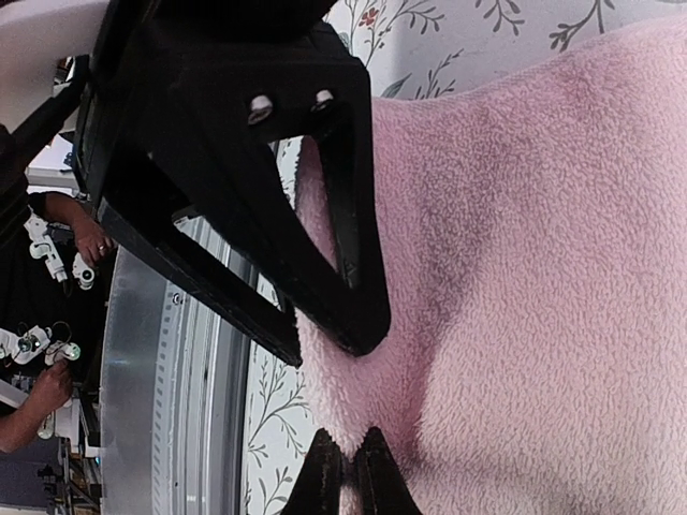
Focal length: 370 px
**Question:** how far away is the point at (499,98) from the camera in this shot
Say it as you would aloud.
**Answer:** Four inches

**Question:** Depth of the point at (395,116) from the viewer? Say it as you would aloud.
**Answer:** Five inches

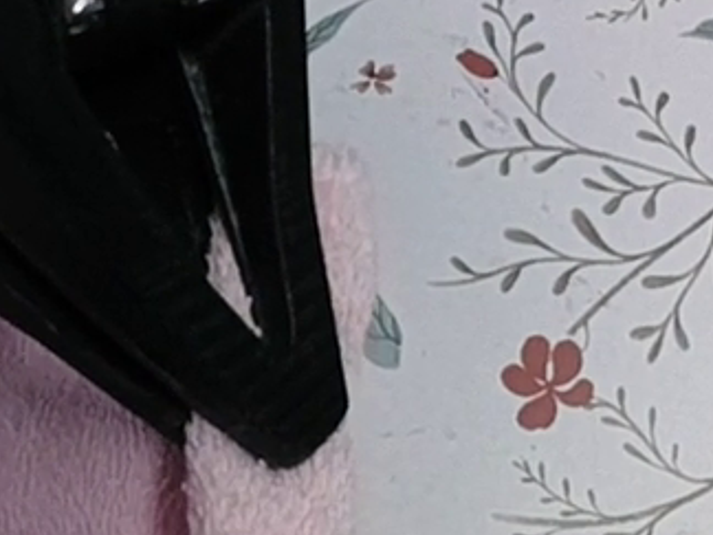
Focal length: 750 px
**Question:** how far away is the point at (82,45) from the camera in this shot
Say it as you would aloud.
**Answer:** Three inches

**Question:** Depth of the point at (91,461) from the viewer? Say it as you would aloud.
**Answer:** Five inches

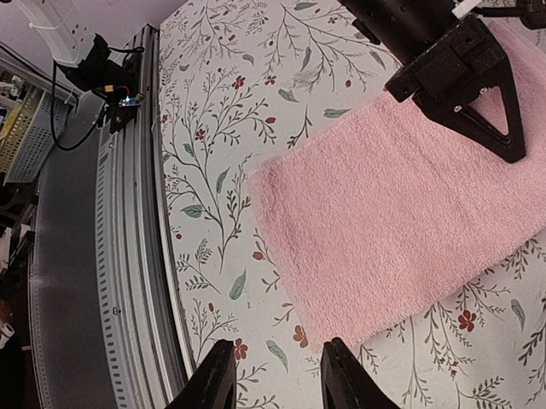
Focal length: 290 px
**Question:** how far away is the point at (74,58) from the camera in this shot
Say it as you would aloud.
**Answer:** Thirteen inches

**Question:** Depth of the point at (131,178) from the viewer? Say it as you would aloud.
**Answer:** Fifteen inches

